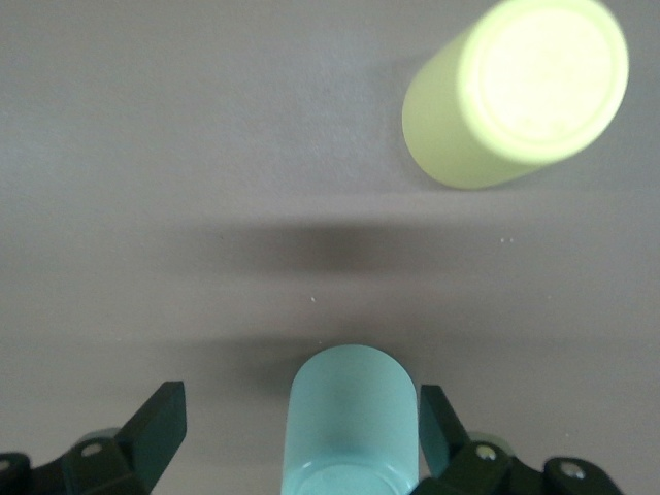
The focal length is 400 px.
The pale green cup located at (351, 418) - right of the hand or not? yes
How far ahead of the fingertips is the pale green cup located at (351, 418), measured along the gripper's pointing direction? approximately 0.011 m
